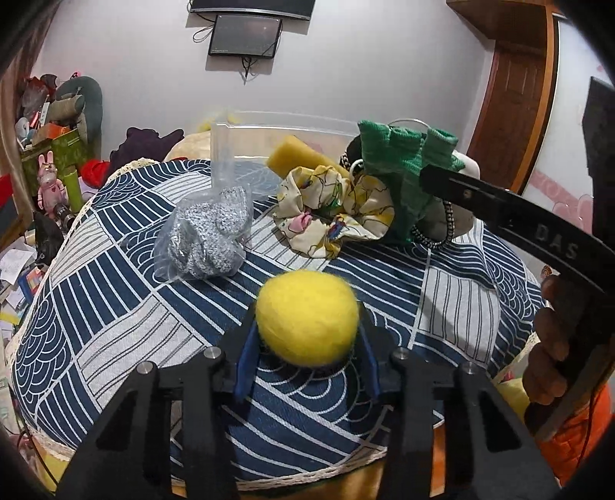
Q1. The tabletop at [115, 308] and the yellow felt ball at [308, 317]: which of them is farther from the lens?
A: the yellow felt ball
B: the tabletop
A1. B

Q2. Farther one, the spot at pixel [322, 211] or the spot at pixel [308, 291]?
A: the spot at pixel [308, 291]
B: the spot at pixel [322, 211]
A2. B

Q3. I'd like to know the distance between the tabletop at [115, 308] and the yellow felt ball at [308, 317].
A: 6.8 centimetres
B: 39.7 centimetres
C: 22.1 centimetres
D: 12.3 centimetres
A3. D

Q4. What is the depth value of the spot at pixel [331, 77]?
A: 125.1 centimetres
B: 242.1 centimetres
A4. A

